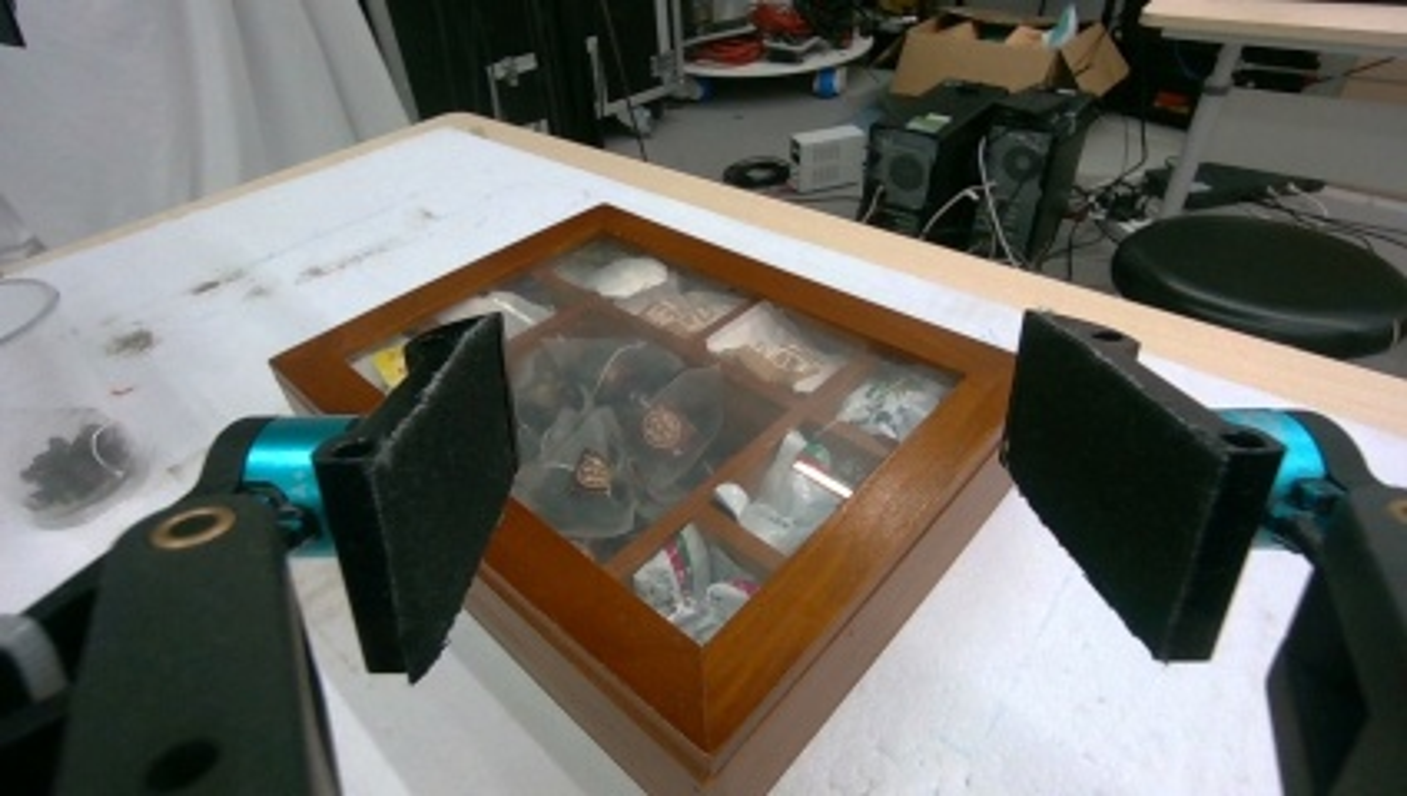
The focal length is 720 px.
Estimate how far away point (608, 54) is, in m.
2.347
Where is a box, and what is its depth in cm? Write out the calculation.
Position in the image: (970, 44)
Edge pixels: (904, 53), (1119, 53)
Size in the image = 1119 - 904 = 215 px
Actual size ≈ 65.6 cm
Depth = focal length * actual size / size in the image = 720 * 65.6 / 215 = 219.7 cm
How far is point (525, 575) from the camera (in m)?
0.215
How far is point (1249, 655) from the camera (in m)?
0.246
